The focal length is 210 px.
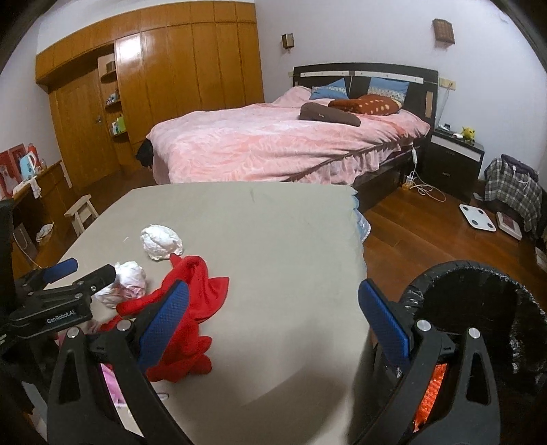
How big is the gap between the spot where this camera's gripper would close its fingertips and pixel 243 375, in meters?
0.10

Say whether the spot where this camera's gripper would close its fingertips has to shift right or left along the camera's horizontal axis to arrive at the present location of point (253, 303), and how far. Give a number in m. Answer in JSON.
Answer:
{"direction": "left", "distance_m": 0.023}

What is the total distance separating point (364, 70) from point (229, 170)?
2088 mm

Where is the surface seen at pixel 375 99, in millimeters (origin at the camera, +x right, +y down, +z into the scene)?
(813, -1010, 1323)

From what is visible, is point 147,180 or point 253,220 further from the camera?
point 147,180

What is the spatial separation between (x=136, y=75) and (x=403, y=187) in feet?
11.04

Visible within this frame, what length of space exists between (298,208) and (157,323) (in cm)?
29.3

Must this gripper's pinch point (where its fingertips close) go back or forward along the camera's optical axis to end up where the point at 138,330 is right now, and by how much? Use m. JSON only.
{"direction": "back", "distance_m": 0.067}

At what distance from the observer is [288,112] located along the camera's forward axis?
130.2 cm

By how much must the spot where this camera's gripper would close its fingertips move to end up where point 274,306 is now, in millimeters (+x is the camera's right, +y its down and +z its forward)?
(-1, 46, 72)

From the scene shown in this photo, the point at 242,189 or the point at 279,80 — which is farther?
the point at 279,80

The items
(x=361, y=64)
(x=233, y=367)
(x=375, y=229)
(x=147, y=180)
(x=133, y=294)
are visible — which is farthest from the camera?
(x=147, y=180)

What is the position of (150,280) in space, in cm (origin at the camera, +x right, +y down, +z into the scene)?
(-16.3, 7.3, 23.4)

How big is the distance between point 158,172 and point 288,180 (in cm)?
104.4

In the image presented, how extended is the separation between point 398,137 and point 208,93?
2774 mm

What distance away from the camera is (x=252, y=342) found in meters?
0.17

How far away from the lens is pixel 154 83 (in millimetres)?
2042

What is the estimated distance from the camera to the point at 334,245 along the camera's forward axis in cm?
26.7

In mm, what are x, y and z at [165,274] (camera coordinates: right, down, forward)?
(-143, 65, 242)

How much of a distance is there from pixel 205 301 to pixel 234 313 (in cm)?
3.4

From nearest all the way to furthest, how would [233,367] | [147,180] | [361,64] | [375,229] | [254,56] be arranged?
1. [233,367]
2. [375,229]
3. [361,64]
4. [147,180]
5. [254,56]

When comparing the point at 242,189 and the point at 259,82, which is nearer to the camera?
the point at 242,189

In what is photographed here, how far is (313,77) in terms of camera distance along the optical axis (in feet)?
7.08

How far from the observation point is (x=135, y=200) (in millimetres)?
432

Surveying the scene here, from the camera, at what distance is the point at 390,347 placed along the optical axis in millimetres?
65

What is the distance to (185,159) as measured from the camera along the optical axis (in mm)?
594

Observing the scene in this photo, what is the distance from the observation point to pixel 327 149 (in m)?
0.77
